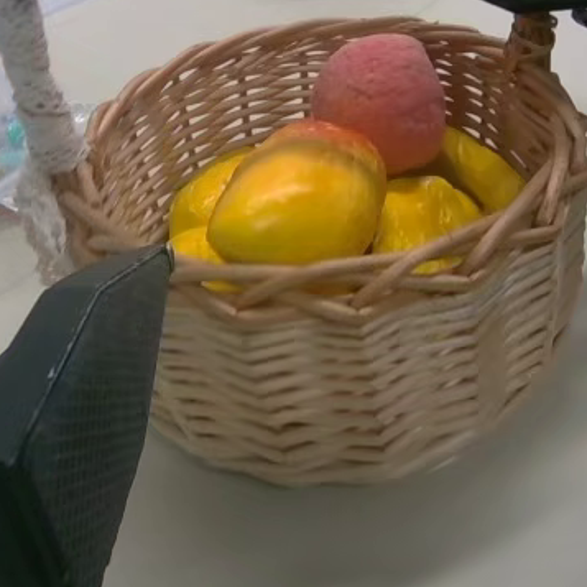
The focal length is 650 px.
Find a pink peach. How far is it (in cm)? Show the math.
Pixel: (380, 97)
Opposite edges: (332, 54), (443, 136)
Span in pixels = sqrt((443 - 332)^2 + (136 - 54)^2) = 138 px
Physical span: about 5.9 cm
Distance = focal length * physical span / span in pixels = 650 * 5.9 / 138 = 27.8 cm
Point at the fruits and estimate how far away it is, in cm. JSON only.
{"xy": [321, 191], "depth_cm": 21.5}
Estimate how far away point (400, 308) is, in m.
0.167
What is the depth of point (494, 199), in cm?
26.9
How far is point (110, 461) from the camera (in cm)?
7.4
